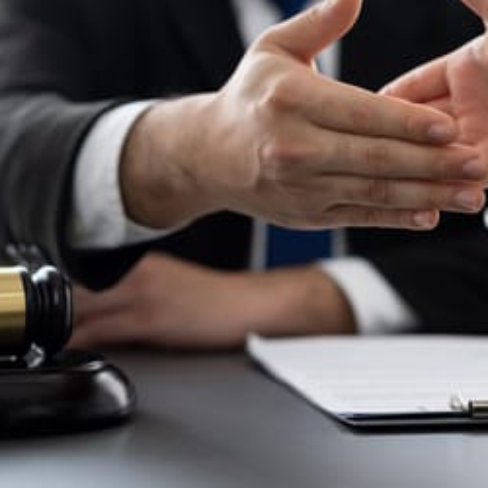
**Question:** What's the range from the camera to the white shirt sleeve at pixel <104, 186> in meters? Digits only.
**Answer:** 1.53

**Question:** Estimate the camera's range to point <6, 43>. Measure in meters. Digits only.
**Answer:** 1.90

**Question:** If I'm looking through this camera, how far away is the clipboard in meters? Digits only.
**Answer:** 1.30

